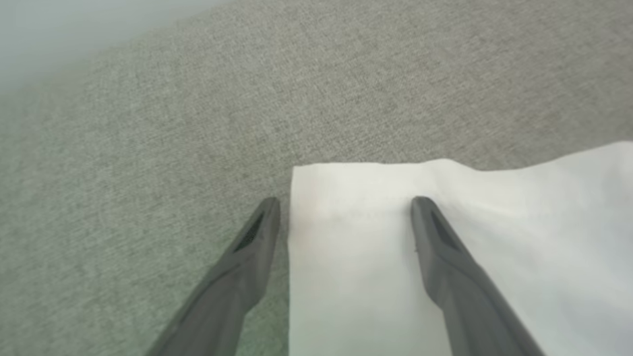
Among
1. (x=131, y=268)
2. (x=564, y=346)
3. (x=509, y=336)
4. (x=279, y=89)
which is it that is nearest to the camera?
(x=509, y=336)

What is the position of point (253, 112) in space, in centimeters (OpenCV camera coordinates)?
(-2.4, -2.5, 12.9)

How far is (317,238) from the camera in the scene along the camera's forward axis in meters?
0.10

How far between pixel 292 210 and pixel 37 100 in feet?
0.41

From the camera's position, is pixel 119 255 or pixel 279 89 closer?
pixel 119 255

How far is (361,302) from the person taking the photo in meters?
0.09

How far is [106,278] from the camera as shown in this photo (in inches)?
4.08

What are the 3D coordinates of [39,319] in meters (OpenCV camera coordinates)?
(-0.085, 0.044, 0.100)

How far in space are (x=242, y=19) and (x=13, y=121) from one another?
0.345 ft

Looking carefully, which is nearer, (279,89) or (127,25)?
(279,89)

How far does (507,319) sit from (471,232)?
0.04 metres

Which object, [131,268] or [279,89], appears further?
[279,89]

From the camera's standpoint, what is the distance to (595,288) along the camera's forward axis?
0.08m

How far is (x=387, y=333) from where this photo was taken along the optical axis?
0.09 meters

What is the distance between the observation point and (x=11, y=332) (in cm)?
9.9

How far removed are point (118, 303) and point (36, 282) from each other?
3.1 centimetres

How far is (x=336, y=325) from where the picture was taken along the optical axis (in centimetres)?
9.1

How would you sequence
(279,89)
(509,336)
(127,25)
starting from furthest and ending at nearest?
(127,25) > (279,89) > (509,336)

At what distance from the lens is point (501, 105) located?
12.1 centimetres

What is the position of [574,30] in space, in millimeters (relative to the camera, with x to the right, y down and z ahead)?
(115, -67, 137)

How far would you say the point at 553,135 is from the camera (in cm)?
11.3

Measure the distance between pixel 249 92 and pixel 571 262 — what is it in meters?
0.13
